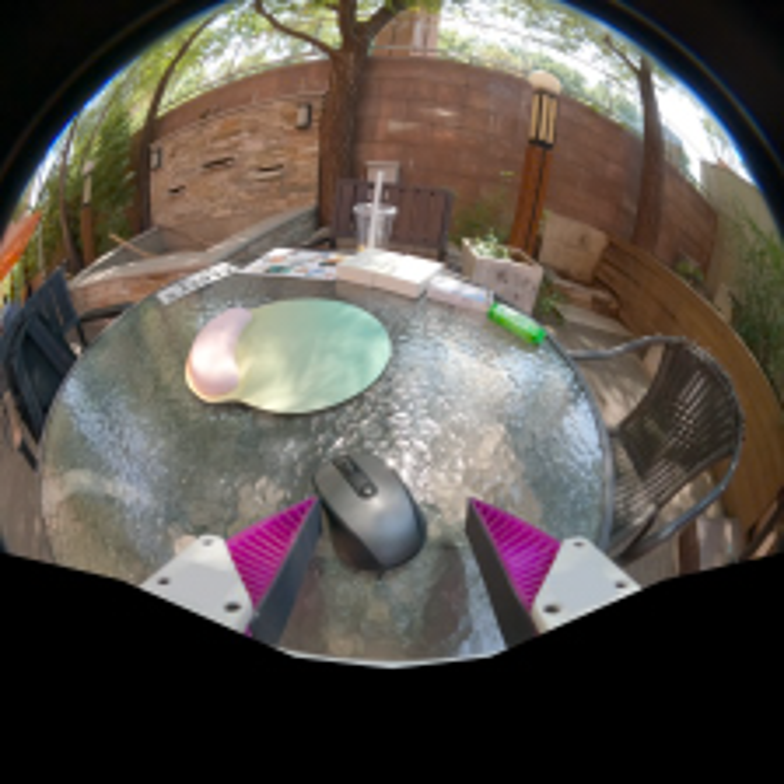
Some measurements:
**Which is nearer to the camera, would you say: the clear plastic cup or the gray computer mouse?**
gray computer mouse

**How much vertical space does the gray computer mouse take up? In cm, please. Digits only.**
3.2

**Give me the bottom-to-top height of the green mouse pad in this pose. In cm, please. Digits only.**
2.4

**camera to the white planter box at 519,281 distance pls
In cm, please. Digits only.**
158.4

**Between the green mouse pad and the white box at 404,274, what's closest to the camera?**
green mouse pad

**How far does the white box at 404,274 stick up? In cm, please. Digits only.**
2.8

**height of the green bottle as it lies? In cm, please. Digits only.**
1.7

